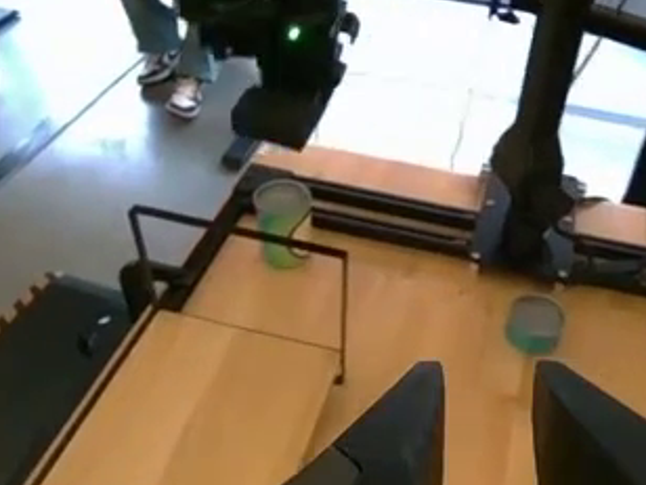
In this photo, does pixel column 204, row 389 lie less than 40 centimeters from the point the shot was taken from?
No
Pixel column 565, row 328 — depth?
Around 75.4 centimeters
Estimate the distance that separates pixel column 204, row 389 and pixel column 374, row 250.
Around 29.7 centimeters
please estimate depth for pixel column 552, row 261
Around 80.3 centimeters
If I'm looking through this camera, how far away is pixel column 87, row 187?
Around 241.3 centimeters
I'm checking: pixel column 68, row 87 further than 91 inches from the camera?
Yes
